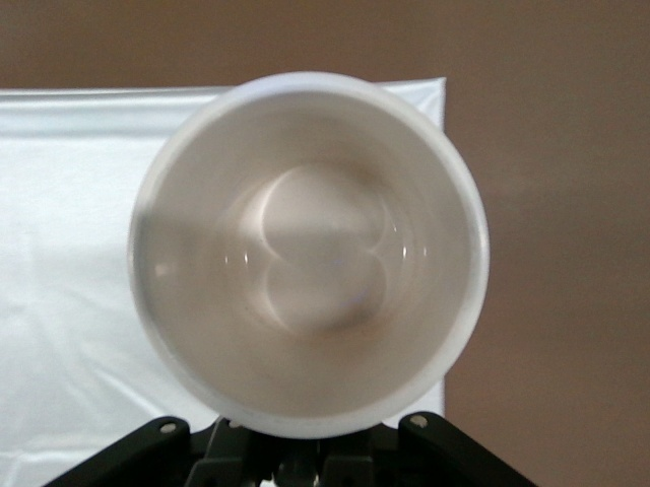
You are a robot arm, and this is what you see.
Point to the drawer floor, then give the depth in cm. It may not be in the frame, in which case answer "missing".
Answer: missing
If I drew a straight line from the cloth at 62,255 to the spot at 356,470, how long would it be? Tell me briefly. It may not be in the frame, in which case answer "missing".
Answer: My estimate is 30.1 centimeters.
